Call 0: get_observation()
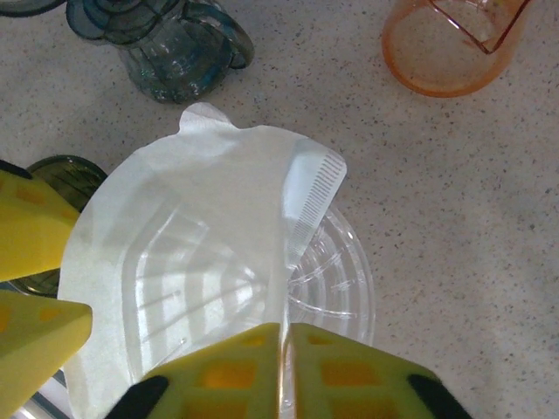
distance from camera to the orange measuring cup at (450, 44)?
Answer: 29.4cm.
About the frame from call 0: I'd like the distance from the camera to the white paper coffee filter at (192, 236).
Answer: 15.2cm.
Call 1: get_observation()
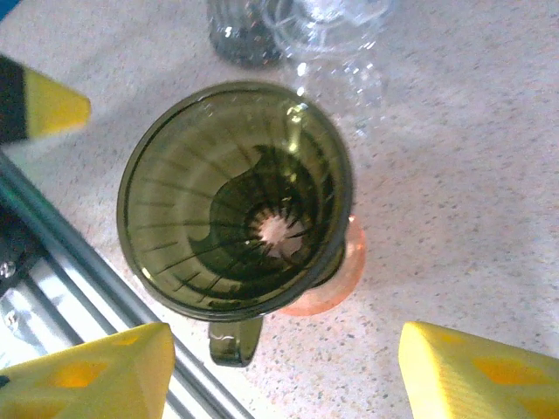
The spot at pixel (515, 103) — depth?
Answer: 29.5cm.
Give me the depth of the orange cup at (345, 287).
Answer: 26.3cm.
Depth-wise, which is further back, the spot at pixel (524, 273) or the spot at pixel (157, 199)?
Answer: The spot at pixel (524, 273).
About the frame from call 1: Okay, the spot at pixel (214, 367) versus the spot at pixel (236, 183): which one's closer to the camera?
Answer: The spot at pixel (236, 183).
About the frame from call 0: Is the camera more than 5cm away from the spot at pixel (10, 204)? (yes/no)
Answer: Yes.
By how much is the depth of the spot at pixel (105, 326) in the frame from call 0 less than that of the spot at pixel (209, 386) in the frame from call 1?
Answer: 15.0cm.
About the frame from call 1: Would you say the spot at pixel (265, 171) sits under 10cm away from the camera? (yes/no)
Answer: No.
